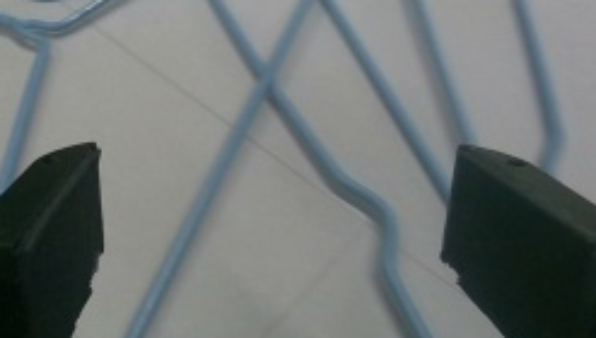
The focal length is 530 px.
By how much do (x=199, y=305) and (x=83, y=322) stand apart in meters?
0.037

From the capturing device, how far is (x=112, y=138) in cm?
19.8

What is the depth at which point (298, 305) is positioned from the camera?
16.8 cm

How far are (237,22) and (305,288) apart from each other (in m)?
0.128

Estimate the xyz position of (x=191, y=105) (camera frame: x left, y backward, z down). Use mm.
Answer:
(44, -210, -26)

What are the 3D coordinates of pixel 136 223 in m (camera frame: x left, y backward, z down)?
(0.057, -0.179, 0.019)

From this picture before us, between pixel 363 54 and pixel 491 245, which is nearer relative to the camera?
pixel 491 245

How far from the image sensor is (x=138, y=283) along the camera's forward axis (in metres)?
0.167

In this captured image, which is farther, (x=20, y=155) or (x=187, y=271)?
(x=20, y=155)

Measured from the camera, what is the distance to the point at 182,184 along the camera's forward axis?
0.620 ft

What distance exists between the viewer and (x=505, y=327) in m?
0.090

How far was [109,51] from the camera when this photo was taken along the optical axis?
22.4 cm

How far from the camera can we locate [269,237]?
0.180 m

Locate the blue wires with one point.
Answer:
(271, 83)

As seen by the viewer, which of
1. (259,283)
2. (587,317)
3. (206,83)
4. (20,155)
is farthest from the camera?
(206,83)

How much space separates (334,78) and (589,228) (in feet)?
0.507

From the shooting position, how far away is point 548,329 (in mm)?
81

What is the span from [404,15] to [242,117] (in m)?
0.094
